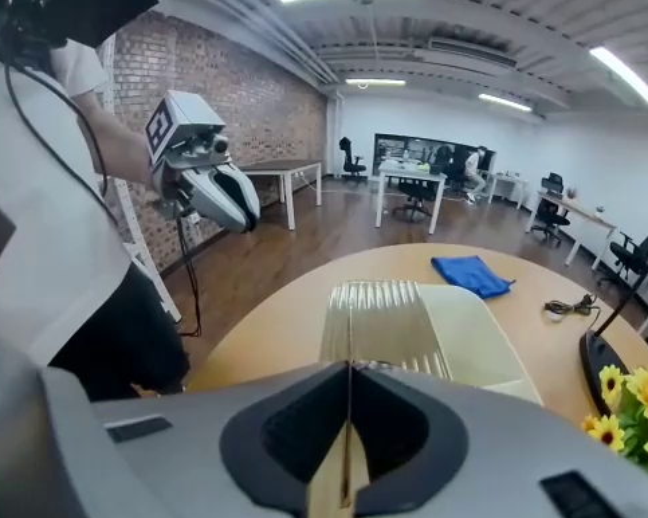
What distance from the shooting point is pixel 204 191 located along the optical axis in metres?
0.24

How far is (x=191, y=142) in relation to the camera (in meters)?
0.23

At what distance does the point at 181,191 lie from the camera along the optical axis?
0.791 ft

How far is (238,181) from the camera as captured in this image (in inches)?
10.84

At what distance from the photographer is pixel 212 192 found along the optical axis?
0.24 m

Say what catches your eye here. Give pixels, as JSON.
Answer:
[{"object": "ribbed translucent lid", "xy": [381, 312]}]

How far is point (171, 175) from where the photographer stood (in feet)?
0.74

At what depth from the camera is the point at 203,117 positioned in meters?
0.23

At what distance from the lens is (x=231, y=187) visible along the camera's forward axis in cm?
27.8
